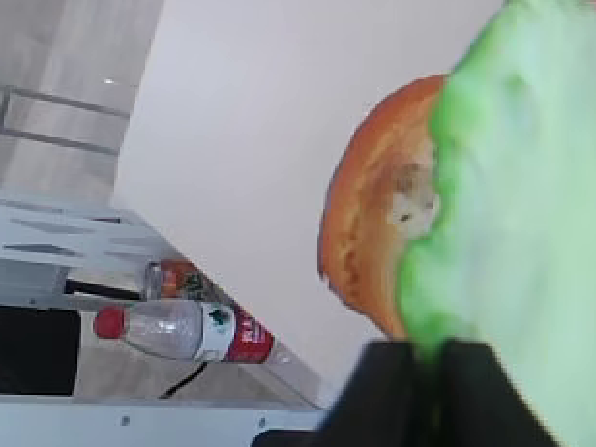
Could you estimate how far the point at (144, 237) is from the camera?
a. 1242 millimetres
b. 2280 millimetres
a
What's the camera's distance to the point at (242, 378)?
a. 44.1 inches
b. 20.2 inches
a
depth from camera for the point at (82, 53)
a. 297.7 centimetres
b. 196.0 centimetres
a
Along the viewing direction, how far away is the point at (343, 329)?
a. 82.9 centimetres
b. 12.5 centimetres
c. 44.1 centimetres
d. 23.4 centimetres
c
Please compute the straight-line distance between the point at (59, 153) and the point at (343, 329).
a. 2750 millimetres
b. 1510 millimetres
a
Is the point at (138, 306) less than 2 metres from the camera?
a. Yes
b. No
a
